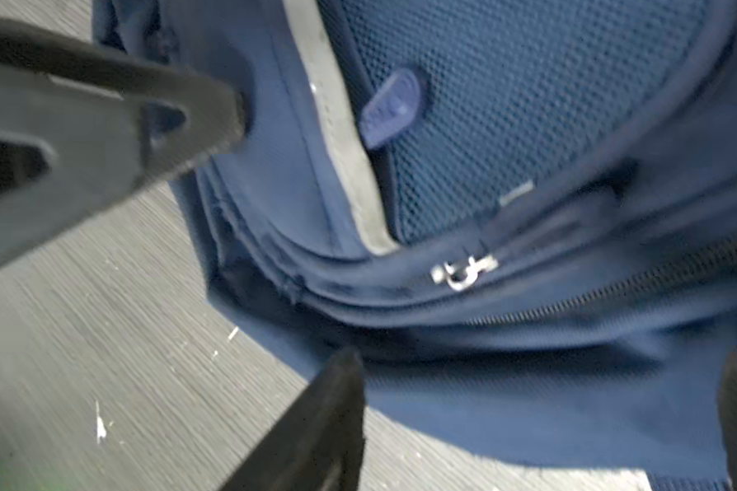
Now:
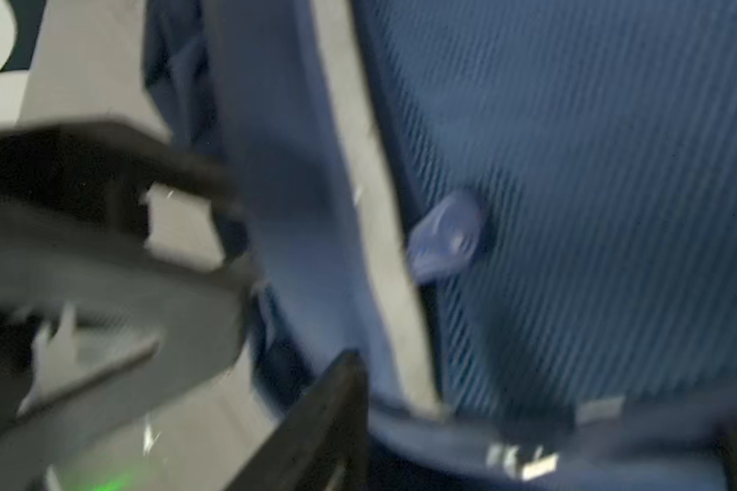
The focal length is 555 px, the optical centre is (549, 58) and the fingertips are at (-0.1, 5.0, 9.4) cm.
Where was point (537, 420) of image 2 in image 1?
[471, 221]
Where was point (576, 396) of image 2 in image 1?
[499, 193]
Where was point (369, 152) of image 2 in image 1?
[322, 52]
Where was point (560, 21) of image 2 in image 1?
out of view
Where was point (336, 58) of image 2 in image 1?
out of view
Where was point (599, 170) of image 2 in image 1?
[517, 28]
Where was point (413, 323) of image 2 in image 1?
[367, 182]
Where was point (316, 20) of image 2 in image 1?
out of view
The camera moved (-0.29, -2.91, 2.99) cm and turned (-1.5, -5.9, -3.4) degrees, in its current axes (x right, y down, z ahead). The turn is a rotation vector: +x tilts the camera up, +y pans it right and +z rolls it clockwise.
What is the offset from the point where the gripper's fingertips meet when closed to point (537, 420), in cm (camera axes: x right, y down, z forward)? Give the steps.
Same point in image 1: (471, 221)
Lens distortion: small
With the camera's turn undone = (471, 221) rotated by (1.5, 5.9, 3.4) degrees = (520, 201)
Disparity in y = 201 − 420 = -219 px
Pixels from centre = 201 − 58 = 143 px
Depth = (focal length × move down − pixels from centre × move ahead) / disparity = (555 × (-2.91) − 143 × 2.99) / (-219) = (-1615.05 − 427.57) / (-219) = -2042.62 / (-219) = 9.3 cm
Right of the camera ≈ -0.2 cm
Down from the camera ≈ 5.7 cm
Offset = (right, down, depth) − fingertips = (-0.2, 5.7, 9.3) − (-0.1, 5.0, 9.4) = (-0.1, 0.7, -0.1) cm
Would closing now pinch that exact spot? yes
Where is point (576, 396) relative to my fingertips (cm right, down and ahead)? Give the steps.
Same point in image 1: (499, 193)
Lens distortion: small
With the camera's turn undone = (499, 193) rotated by (1.5, 5.9, 3.4) degrees = (549, 176)
Disparity in y = 176 − 396 = -220 px
Pixels from centre = 176 − 58 = 118 px
Depth = (focal length × move down − pixels from centre × move ahead) / disparity = (555 × (-2.91) − 118 × 2.99) / (-220) = (-1615.05 − 352.82) / (-220) = -1967.87 / (-220) = 8.9 cm
Right of the camera ≈ 0.4 cm
Down from the camera ≈ 5.1 cm
Offset = (right, down, depth) − fingertips = (0.4, 5.1, 8.9) − (-0.1, 5.0, 9.4) = (0.5, 0.1, -0.5) cm
Would closing now pinch that exact spot? yes
